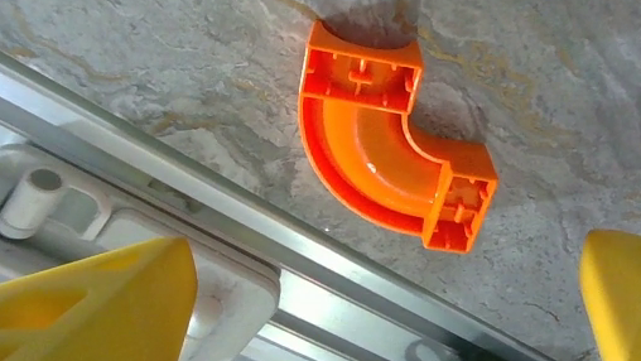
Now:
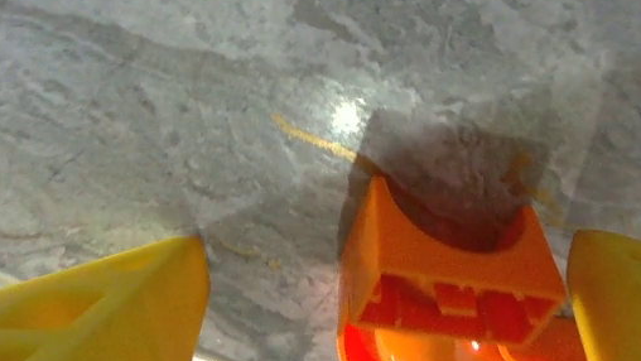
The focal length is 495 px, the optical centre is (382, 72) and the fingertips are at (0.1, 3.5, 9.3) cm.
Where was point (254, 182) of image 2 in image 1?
[245, 29]
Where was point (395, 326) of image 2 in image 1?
[326, 94]
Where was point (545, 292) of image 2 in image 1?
[411, 65]
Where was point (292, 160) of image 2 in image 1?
[266, 12]
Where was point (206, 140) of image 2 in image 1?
[216, 0]
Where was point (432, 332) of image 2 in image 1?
[350, 101]
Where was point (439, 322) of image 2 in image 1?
[353, 94]
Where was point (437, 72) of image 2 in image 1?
out of view
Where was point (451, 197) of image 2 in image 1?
[364, 35]
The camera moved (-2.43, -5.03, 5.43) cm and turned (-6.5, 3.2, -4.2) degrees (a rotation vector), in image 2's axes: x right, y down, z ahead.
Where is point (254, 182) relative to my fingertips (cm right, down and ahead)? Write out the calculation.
In image 1: (245, 29)
Lens distortion: small
Without the rotation = (245, 29) rotated by (6.5, -3.2, 4.2) degrees = (218, -41)
Disparity in y = -41 - 182 = -223 px
Pixels from centre = -41 - 72 = -113 px
Depth = (focal length · move down - pixels from centre · move ahead) / disparity = (495 · (-5.03) - (-113) · 5.43) / (-223) = (-2489.85 - (-613.59)) / (-223) = -1876.26 / (-223) = 8.4 cm
Right of the camera = (x - centre x) · depth / focal length = (254 - 382) · 8.4 / 495 = -2.2 cm
Down from the camera = (y - centre y) · depth / focal length = (182 - 72) · 8.4 / 495 = 1.9 cm
Offset = (right, down, depth) - fingertips = (-2.2, 1.9, 8.4) - (0.1, 3.5, 9.3) = (-2.3, -1.6, -0.9) cm
Would closing now pinch that exact spot? no
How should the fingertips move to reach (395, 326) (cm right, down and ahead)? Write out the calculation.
In image 1: (326, 94)
Lens distortion: small
Without the rotation = (326, 94) rotated by (6.5, -3.2, 4.2) degrees = (298, 33)
Disparity in y = 33 - 326 = -293 px
Pixels from centre = 33 - 72 = -39 px
Depth = (focal length · move down - pixels from centre · move ahead) / disparity = (495 · (-5.03) - (-39) · 5.43) / (-293) = (-2489.85 - (-211.77)) / (-293) = -2278.08 / (-293) = 7.8 cm
Right of the camera = (x - centre x) · depth / focal length = (395 - 382) · 7.8 / 495 = 0.2 cm
Down from the camera = (y - centre y) · depth / focal length = (326 - 72) · 7.8 / 495 = 4.0 cm
Offset = (right, down, depth) - fingertips = (0.2, 4.0, 7.8) - (0.1, 3.5, 9.3) = (0.1, 0.5, -1.5) cm
Would closing now pinch that exact spot? yes
